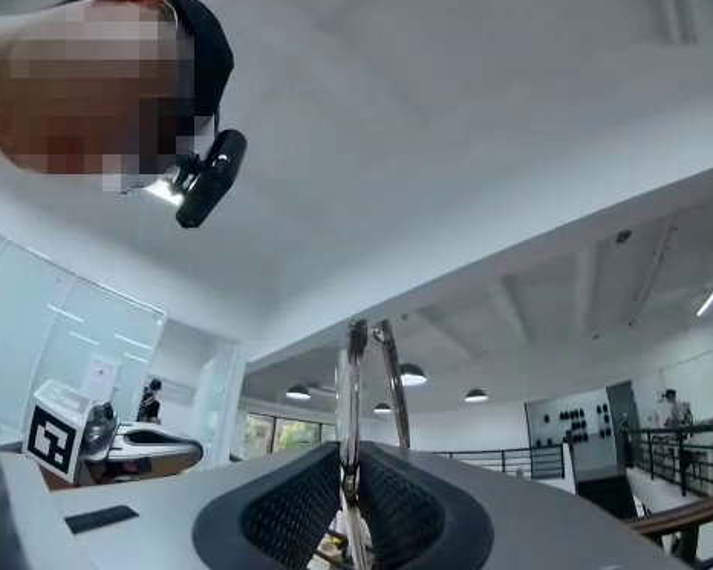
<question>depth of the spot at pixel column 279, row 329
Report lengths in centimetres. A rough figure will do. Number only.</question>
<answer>258</answer>
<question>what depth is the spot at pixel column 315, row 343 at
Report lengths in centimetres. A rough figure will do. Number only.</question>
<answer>213</answer>
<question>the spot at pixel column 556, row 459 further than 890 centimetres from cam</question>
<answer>nope</answer>
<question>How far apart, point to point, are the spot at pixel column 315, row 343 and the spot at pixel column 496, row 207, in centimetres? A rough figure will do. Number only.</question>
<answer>181</answer>
